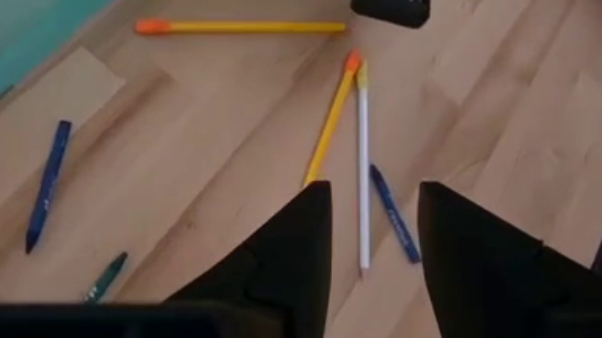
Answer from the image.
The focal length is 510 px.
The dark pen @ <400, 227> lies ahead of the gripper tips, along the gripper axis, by twenty-seven centimetres.
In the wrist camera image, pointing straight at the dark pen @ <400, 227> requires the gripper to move down.
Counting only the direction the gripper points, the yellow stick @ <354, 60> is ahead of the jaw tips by thirty-four centimetres.
